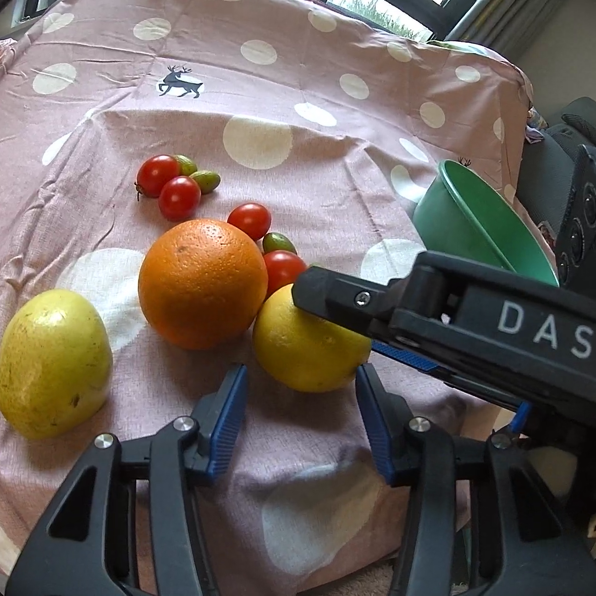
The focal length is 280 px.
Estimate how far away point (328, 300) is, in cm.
9.8
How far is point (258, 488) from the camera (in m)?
0.087
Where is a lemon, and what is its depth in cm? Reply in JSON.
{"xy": [306, 353], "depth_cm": 11.1}
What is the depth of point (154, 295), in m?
0.103
